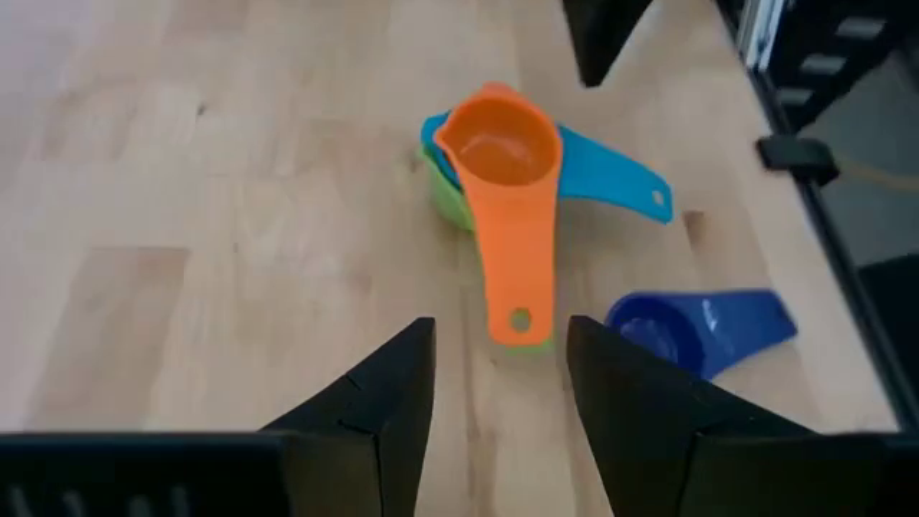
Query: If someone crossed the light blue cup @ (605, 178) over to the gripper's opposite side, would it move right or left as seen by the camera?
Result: left
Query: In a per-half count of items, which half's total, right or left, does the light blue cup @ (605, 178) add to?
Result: right
